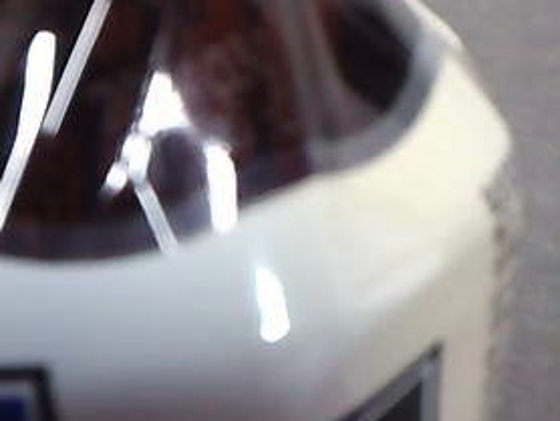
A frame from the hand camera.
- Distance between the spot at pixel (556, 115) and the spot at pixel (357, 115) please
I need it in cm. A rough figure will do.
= 34
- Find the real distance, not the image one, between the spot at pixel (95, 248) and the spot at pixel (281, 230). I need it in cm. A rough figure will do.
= 1
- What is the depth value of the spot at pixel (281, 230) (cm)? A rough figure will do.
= 5
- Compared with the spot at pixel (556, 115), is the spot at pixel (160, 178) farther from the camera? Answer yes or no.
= No
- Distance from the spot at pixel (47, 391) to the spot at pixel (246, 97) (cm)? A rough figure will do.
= 2
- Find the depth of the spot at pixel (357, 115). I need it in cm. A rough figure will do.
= 6
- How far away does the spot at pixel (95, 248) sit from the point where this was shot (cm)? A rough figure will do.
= 5
